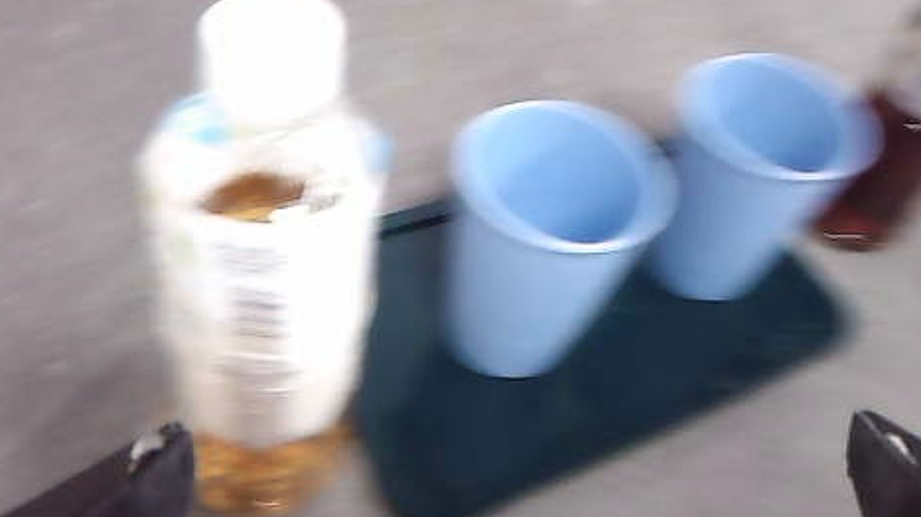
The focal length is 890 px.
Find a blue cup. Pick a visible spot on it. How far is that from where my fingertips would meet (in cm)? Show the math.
Where the fingertips would meet: pixel (531, 444), depth ≈ 12.3 cm
Blue cup: pixel (563, 188), depth ≈ 40.2 cm
Ahead = object depth - fingertip depth = 40.2 - 12.3 = 27.9 cm
Right of the fingertips ≈ 1.7 cm
Down from the fingertips ≈ -4.8 cm
Distance = √(ahead² + right² + down²) = √(27.9² + 1.7² + (-4.8)²) = 28.4 cm
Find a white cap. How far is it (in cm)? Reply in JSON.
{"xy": [269, 40], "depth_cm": 22.1}
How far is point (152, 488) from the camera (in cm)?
11.1
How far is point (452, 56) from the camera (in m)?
0.567
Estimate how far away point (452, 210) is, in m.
0.475
